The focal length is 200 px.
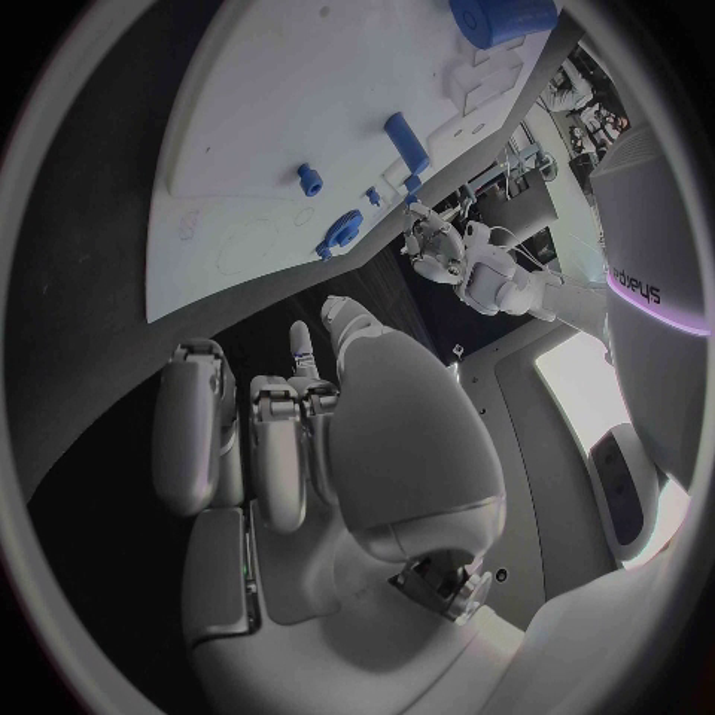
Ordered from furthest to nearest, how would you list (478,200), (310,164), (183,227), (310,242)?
(478,200) → (310,242) → (310,164) → (183,227)

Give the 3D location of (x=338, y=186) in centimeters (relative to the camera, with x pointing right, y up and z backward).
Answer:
(-1.4, 13.5, -17.3)

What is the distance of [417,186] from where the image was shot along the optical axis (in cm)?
23.8

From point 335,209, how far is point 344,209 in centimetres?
2.1

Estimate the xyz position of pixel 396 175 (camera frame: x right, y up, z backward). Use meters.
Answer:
(0.054, 0.178, -0.205)

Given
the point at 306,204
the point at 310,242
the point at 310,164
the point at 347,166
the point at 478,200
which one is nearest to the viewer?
the point at 310,164

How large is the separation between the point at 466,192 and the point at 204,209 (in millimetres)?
1649

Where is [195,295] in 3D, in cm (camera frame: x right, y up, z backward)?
(-14.4, 4.5, -14.8)

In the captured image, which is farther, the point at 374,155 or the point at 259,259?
the point at 259,259

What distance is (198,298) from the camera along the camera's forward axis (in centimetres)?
15.4

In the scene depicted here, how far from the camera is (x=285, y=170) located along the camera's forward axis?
94 millimetres

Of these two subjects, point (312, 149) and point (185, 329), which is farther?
point (185, 329)

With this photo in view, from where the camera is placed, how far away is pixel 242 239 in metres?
0.14

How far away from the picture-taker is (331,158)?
11.1 centimetres

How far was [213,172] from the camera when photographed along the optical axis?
61mm

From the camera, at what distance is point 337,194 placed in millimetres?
184

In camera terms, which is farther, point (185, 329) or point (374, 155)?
point (185, 329)

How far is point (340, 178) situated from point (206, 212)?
0.11 m

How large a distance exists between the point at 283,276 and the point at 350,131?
0.23 meters

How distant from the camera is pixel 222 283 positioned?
17.0 cm

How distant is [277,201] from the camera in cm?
13.3

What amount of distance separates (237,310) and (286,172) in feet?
0.72

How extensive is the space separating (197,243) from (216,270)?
0.146ft
